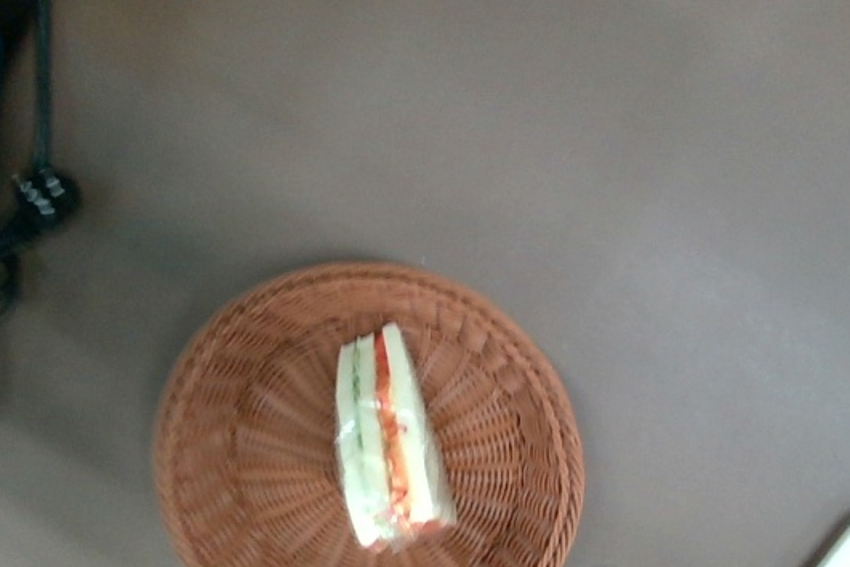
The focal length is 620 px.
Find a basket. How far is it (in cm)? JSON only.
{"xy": [498, 545], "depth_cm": 47.3}
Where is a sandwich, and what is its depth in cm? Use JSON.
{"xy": [389, 441], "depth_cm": 37.7}
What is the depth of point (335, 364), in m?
0.45
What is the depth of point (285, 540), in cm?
47.8
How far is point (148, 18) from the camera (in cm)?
42.2
